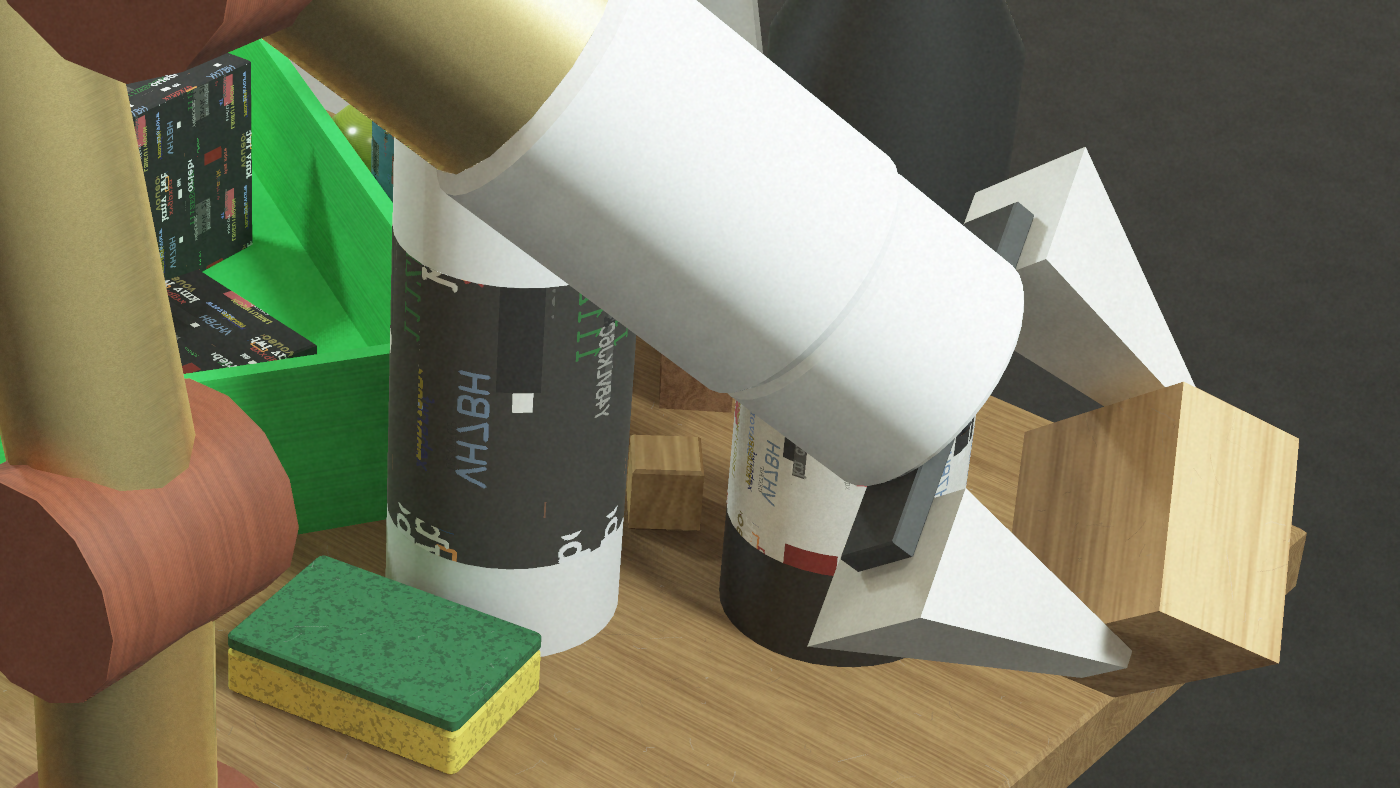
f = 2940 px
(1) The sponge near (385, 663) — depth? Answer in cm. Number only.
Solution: 102.5
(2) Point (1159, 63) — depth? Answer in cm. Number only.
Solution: 381.9
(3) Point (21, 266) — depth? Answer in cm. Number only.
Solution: 80.6
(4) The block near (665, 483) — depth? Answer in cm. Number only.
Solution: 114.3
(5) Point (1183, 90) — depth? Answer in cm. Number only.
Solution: 375.0
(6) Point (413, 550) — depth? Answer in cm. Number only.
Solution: 106.6
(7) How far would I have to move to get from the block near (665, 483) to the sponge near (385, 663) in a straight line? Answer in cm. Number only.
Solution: 16.4
